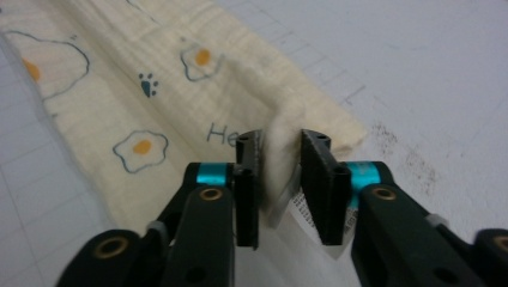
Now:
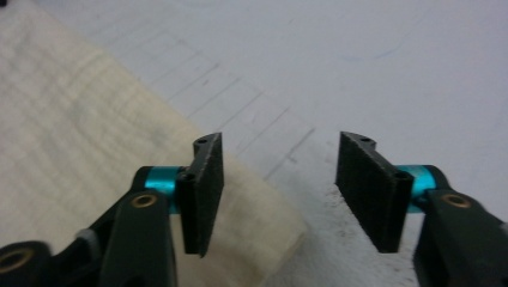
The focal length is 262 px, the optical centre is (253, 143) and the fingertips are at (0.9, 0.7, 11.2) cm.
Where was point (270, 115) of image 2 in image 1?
[332, 72]
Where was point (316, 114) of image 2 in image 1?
[366, 77]
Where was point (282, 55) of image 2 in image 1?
[341, 34]
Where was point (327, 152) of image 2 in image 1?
[374, 102]
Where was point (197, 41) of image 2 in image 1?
[275, 13]
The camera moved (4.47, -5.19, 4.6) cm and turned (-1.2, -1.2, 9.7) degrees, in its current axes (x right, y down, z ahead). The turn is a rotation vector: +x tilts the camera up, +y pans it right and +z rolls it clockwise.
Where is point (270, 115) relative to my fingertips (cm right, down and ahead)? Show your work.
In image 1: (332, 72)
Lens distortion: small
Without the rotation = (332, 72) rotated by (1.2, 1.2, -9.7) degrees = (325, 53)
Shift in y = 53 − 115 = -62 px
Pixels from centre = 53 − 143 = -90 px
Depth = (focal length × move down − pixels from centre × move ahead) / shift = (262 × (-5.19) − (-90) × 4.6) / (-62) = (-1359.78 − (-414)) / (-62) = -945.78 / (-62) = 15.3 cm
Right of the camera = (x − centre x) × depth / focal length = (270 − 253) × 15.3 / 262 = 1.0 cm
Down from the camera = (y − centre y) × depth / focal length = (115 − 143) × 15.3 / 262 = -1.6 cm
From the fingertips = (right, down, depth) − fingertips = (1.0, -1.6, 15.3) − (0.9, 0.7, 11.2) = (0.1, -2.3, 4.1) cm
Between the fingers? no
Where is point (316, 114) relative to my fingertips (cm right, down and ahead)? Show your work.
In image 1: (366, 77)
Lens distortion: small
Without the rotation = (366, 77) rotated by (1.2, 1.2, -9.7) degrees = (360, 52)
Shift in y = 52 − 114 = -62 px
Pixels from centre = 52 − 143 = -91 px
Depth = (focal length × move down − pixels from centre × move ahead) / shift = (262 × (-5.19) − (-91) × 4.6) / (-62) = (-1359.78 − (-418.6)) / (-62) = -941.18 / (-62) = 15.2 cm
Right of the camera = (x − centre x) × depth / focal length = (316 − 253) × 15.2 / 262 = 3.7 cm
Down from the camera = (y − centre y) × depth / focal length = (114 − 143) × 15.2 / 262 = -1.7 cm
From the fingertips = (right, down, depth) − fingertips = (3.7, -1.7, 15.2) − (0.9, 0.7, 11.2) = (2.8, -2.4, 4.0) cm
Between the fingers? no
